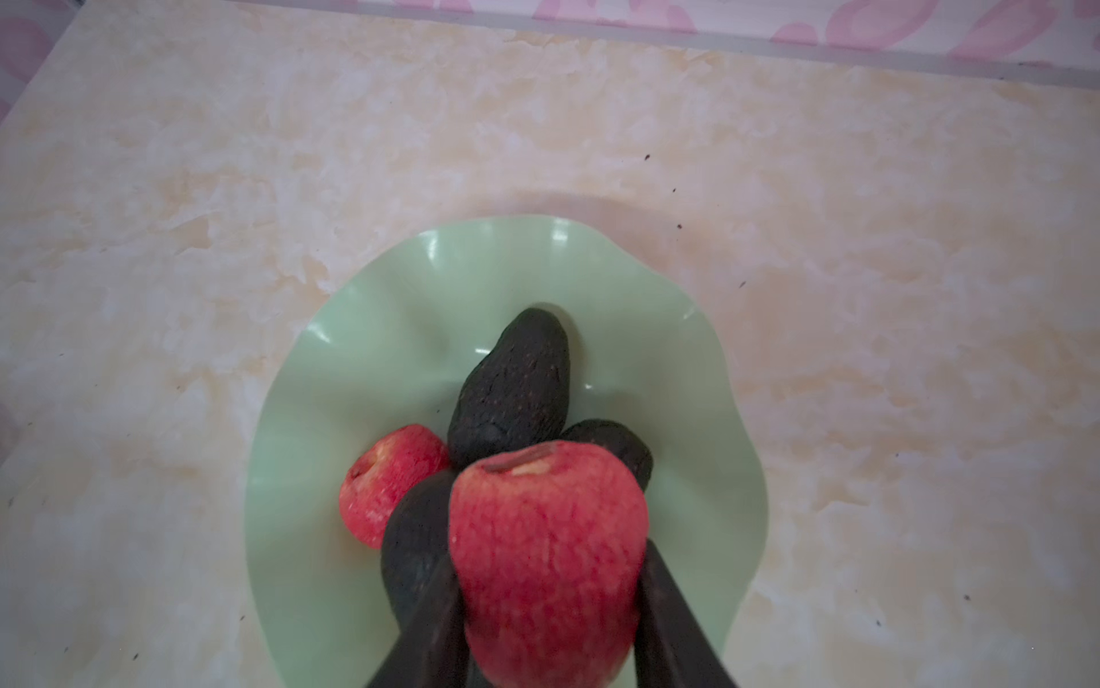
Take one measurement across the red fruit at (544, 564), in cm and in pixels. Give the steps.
Actual span ≈ 3.6 cm
Edge pixels: (454, 564), (641, 564)
Apparent span = 641 - 454 = 187 px
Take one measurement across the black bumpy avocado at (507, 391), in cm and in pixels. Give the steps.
Actual span ≈ 5.3 cm
Edge pixels: (466, 378), (567, 410)
Apparent span = sqrt((567 - 466)^2 + (410 - 378)^2) = 106 px
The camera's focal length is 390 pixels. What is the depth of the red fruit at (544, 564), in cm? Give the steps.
Distance from the camera = focal length * actual span / apparent span = 390 * 3.6 / 187 = 7.5 cm
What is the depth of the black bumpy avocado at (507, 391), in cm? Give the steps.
Distance from the camera = focal length * actual span / apparent span = 390 * 5.3 / 106 = 19.5 cm
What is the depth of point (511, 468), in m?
0.091
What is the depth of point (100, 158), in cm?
33.1
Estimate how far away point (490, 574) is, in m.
0.071
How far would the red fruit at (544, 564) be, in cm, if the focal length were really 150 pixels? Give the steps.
Distance from the camera = focal length * actual span / apparent span = 150 * 3.6 / 187 = 2.9 cm
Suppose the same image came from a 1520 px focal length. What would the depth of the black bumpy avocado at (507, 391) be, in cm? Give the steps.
Distance from the camera = focal length * actual span / apparent span = 1520 * 5.3 / 106 = 76.0 cm
